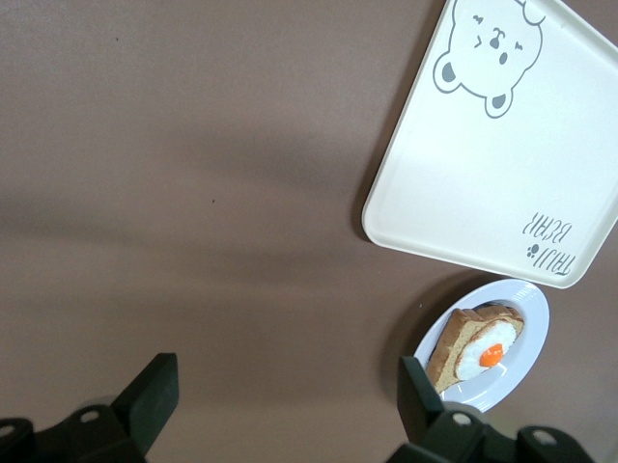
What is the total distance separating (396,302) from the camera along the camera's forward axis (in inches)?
16.66

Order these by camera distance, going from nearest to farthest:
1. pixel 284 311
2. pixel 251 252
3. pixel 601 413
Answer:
pixel 251 252 < pixel 284 311 < pixel 601 413

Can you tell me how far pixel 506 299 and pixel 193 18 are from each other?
437 mm

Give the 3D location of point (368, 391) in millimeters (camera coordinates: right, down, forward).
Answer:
(70, 192, 462)

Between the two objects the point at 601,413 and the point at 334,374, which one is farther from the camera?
the point at 601,413

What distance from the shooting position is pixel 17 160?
0.249 meters

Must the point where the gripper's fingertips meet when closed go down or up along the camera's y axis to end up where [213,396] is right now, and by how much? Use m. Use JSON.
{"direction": "down", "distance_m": 0.102}

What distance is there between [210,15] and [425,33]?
0.586ft

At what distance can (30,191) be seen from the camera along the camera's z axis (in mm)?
258

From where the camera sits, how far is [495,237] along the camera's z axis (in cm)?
44.0

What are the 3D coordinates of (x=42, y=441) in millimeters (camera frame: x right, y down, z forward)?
(-73, 56, 101)

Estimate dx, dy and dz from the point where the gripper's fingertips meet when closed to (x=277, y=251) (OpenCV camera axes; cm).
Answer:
(-2.1, -4.8, 18.1)

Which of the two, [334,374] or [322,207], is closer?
[322,207]

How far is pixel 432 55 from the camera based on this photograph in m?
0.323

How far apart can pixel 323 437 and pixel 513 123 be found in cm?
42.2

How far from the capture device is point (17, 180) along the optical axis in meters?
0.254

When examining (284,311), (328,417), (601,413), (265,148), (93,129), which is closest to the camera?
(93,129)

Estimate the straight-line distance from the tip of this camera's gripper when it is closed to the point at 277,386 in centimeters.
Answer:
26.3

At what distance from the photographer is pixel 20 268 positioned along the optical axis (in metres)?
0.274

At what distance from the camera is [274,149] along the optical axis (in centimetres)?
30.9

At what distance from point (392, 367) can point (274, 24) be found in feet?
1.279

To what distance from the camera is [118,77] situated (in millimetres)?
252

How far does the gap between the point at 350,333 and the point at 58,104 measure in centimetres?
33.2

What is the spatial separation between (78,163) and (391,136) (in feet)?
0.835

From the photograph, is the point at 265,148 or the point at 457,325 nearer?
the point at 265,148

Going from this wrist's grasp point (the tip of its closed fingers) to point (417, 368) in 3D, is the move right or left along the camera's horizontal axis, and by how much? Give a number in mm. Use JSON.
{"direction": "right", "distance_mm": 49}

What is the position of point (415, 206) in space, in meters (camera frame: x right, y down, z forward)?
(0.105, -0.029, 0.381)
